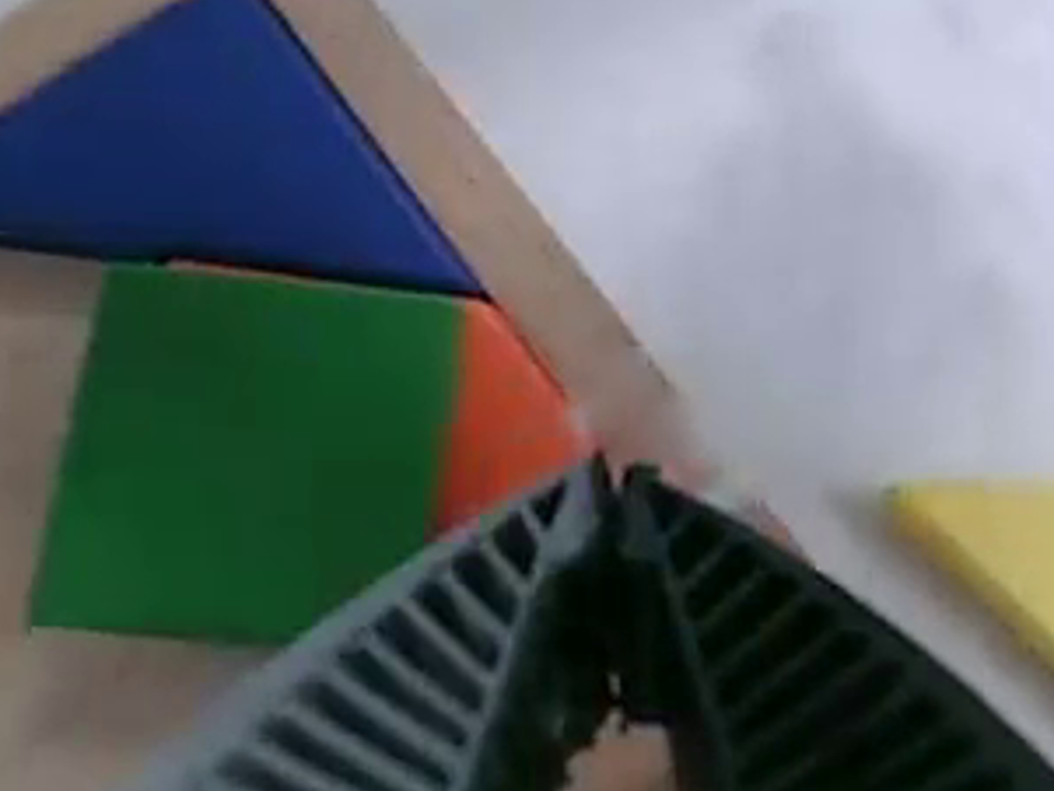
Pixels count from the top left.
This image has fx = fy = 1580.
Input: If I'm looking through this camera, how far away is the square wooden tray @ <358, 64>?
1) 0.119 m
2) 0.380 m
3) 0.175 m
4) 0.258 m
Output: 3)
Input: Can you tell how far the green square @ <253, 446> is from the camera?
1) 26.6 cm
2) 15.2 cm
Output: 2)
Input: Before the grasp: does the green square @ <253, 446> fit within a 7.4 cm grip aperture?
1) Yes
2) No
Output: 1)
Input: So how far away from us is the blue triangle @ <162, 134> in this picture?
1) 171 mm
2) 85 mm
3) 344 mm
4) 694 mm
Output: 1)
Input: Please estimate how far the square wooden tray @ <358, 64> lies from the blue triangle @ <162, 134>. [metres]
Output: 0.022 m.
